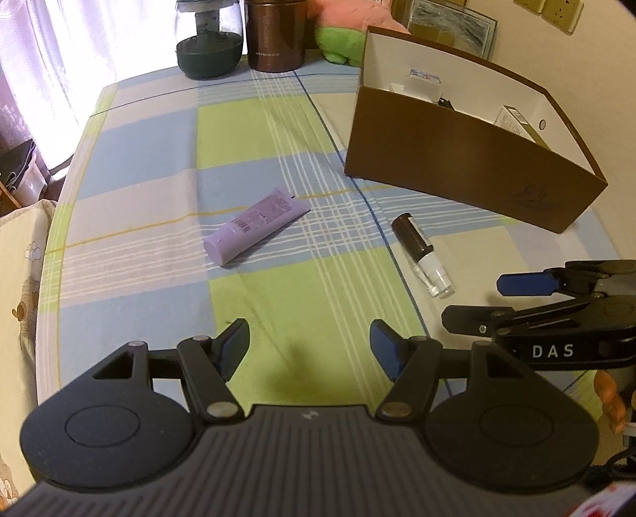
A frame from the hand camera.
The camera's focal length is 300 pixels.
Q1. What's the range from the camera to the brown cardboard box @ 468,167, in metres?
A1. 0.278

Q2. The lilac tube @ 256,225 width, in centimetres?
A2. 3.2

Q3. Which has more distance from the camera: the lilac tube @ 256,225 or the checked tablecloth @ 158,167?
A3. checked tablecloth

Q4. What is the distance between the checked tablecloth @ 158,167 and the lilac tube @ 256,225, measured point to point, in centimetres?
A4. 17.0

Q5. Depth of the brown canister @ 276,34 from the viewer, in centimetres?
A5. 39.9

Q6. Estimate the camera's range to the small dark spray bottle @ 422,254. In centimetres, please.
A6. 26.7

